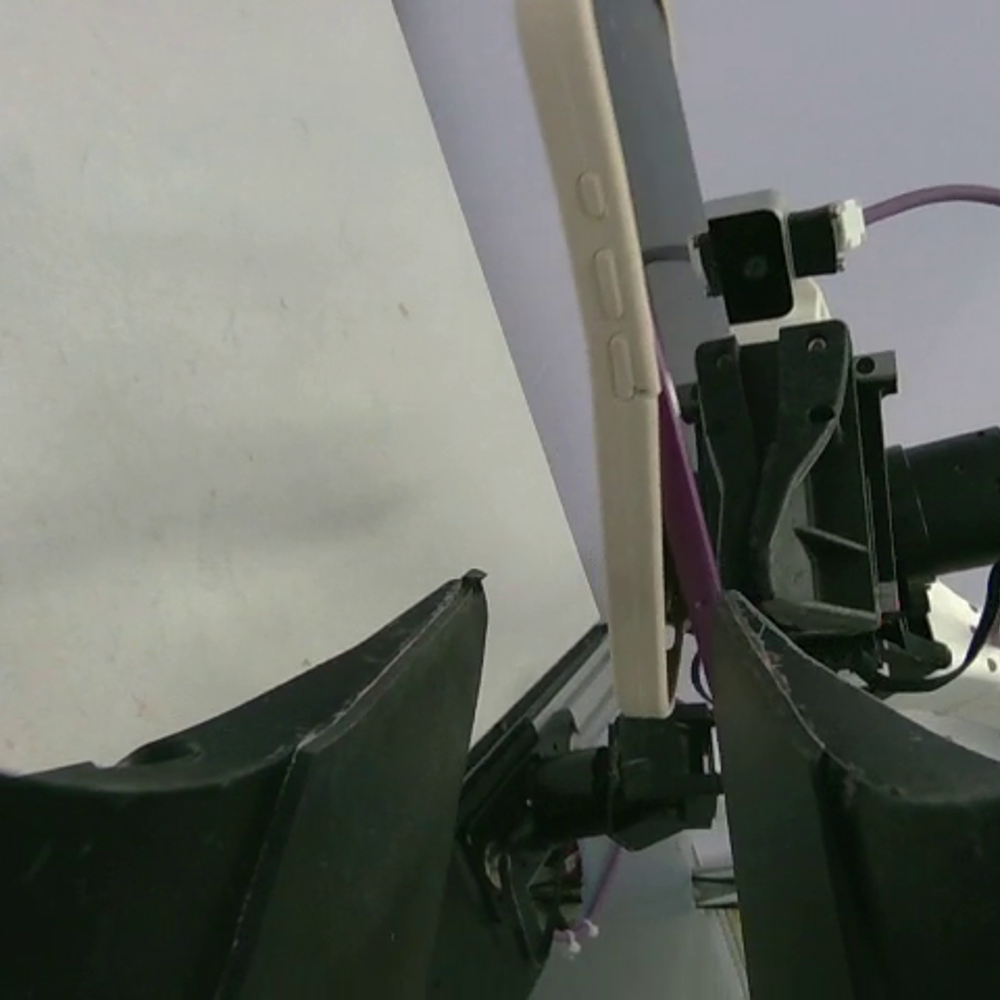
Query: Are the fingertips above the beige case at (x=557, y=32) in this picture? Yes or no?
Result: No.
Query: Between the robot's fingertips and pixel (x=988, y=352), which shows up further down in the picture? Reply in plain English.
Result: In the picture, the robot's fingertips appear further down.
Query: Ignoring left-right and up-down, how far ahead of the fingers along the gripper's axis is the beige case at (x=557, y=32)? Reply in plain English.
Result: Ignoring sideways offset, the beige case at (x=557, y=32) is ahead of the fingertips along the gripper's pointing direction by 34 millimeters.
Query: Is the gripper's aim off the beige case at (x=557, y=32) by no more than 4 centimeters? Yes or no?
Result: No.
